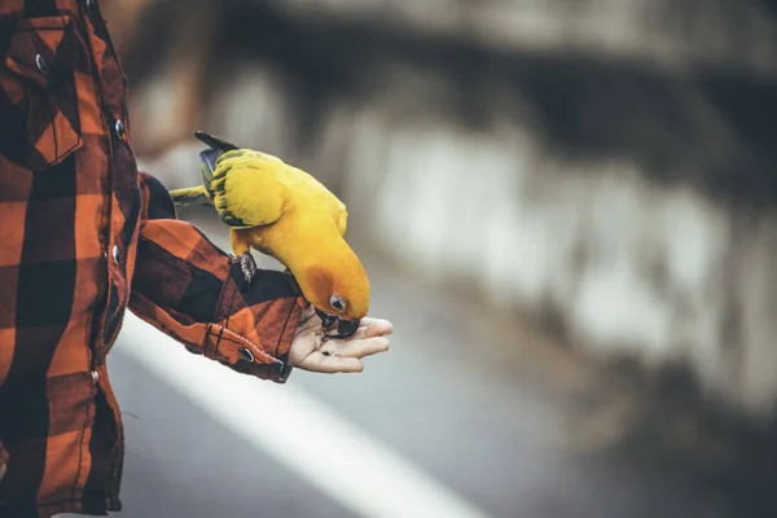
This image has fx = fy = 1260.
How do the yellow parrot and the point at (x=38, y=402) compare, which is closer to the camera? The point at (x=38, y=402)
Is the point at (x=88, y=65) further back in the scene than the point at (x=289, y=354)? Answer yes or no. No
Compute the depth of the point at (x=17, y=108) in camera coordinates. 825 millimetres
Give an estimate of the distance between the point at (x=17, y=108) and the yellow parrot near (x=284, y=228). 308 millimetres
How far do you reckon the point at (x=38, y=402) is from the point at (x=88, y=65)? 233 millimetres
